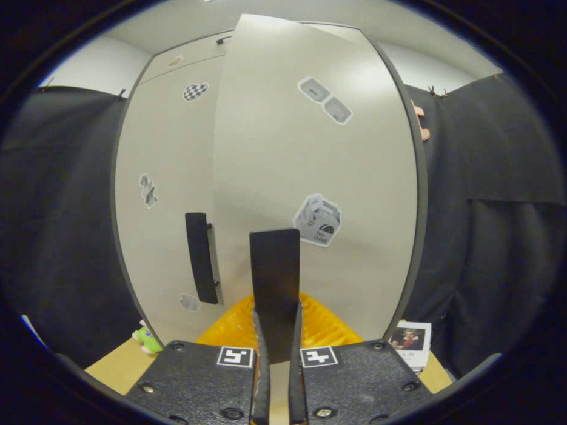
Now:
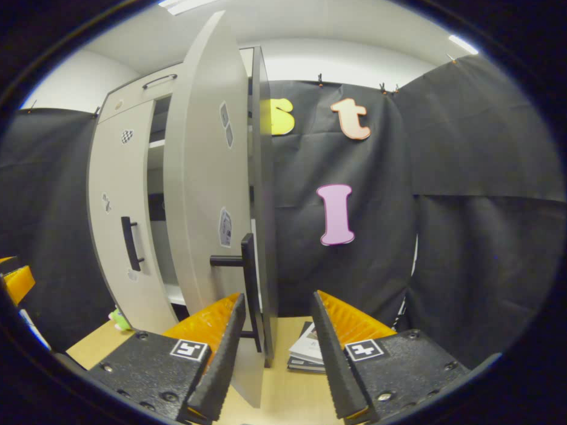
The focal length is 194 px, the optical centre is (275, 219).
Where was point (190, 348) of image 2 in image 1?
on the gripper
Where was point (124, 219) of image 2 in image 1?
[192, 216]
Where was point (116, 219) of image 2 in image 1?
[173, 216]
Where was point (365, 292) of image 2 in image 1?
[419, 298]
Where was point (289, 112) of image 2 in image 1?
hidden
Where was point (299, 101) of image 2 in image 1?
hidden
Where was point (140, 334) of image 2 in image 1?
on the gripper
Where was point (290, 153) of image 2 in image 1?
hidden
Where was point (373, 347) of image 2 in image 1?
on the gripper
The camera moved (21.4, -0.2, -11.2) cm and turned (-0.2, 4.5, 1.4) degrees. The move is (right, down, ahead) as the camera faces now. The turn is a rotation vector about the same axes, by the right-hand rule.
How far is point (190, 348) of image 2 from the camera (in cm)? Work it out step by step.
Match in image 1: it moves with the camera, so can't triangulate
Depth ≈ 6.1 cm
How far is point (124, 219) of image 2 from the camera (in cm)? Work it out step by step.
Match in image 1: (192, 216)
Lens distortion: too large to triangulate
Depth ≈ 33.2 cm
